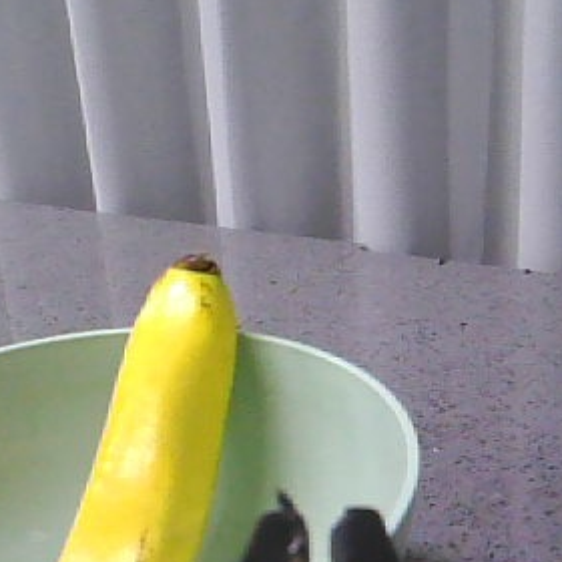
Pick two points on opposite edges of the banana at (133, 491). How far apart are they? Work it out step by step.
Actual span ~ 3.9 cm
Edge pixels: (91, 474), (205, 521)
Span in pixels = sqrt((205 - 91)**2 + (521 - 474)**2) = 123 px
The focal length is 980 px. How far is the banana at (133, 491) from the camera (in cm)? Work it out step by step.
Depth = focal length * actual span / span in pixels = 980 * 3.9 / 123 = 31.1 cm
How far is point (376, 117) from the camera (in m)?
0.727
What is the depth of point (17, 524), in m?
0.360
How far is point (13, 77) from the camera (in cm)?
91.5
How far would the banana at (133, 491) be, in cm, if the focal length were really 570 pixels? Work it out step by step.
Depth = focal length * actual span / span in pixels = 570 * 3.9 / 123 = 18.1 cm
